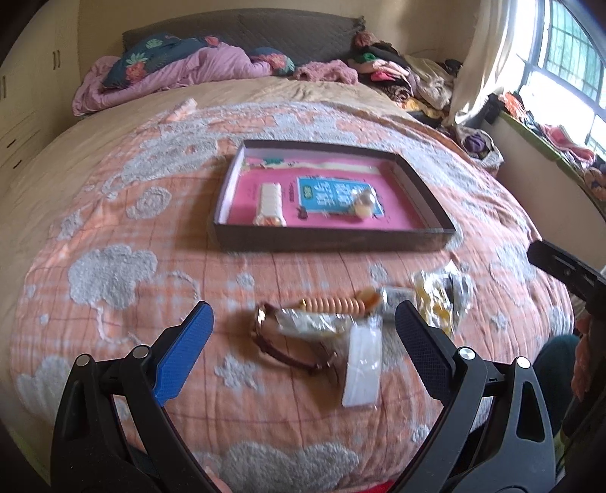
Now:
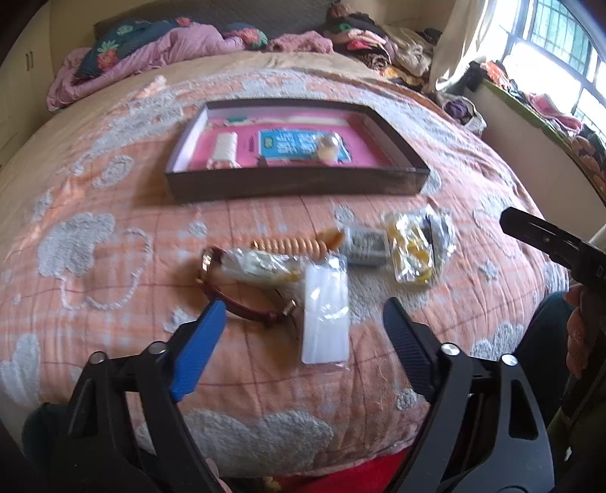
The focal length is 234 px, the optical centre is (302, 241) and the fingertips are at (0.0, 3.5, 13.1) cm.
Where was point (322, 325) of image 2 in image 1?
[360, 375]
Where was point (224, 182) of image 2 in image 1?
[271, 237]
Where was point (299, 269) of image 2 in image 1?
[343, 328]
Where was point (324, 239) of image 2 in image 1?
[362, 298]
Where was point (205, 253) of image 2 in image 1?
[259, 309]
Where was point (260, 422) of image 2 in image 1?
[300, 452]
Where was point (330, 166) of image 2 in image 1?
[369, 228]
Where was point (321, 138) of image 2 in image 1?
[359, 194]
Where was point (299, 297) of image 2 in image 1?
[340, 350]
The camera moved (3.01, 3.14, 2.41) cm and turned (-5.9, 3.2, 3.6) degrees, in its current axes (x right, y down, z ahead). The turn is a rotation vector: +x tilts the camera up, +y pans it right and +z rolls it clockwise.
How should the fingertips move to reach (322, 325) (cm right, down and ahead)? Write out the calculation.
Match in image 1: (360, 375)
Lens distortion: too large to triangulate
Estimated depth ≈ 15.3 cm
Right of the camera ≈ 1.4 cm
Down from the camera ≈ 5.7 cm
From the fingertips = (right, down, depth) - fingertips = (1.4, 5.7, 15.3) - (0.0, 3.5, 13.1) = (1.4, 2.2, 2.2) cm
Between the fingers? no
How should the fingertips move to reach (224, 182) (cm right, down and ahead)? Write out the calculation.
Match in image 1: (271, 237)
Lens distortion: too large to triangulate
Estimated depth ≈ 21.4 cm
Right of the camera ≈ -7.6 cm
Down from the camera ≈ -5.8 cm
From the fingertips = (right, down, depth) - fingertips = (-7.6, -5.8, 21.4) - (0.0, 3.5, 13.1) = (-7.6, -9.3, 8.3) cm
Between the fingers? no
